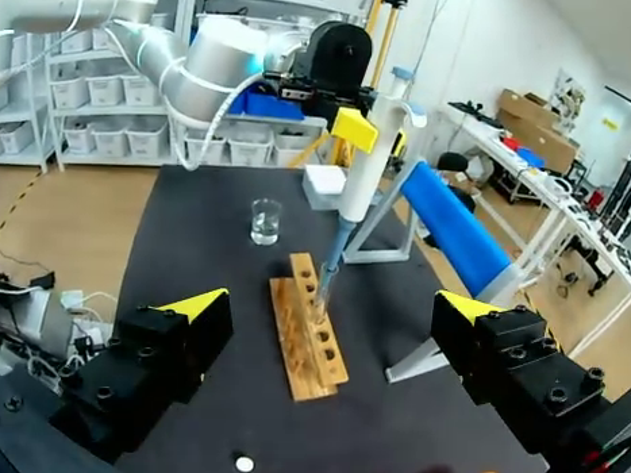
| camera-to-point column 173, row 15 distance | 129cm |
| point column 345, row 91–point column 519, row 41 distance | 355cm |
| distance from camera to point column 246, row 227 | 66cm |
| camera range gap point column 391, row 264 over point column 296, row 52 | 36cm |
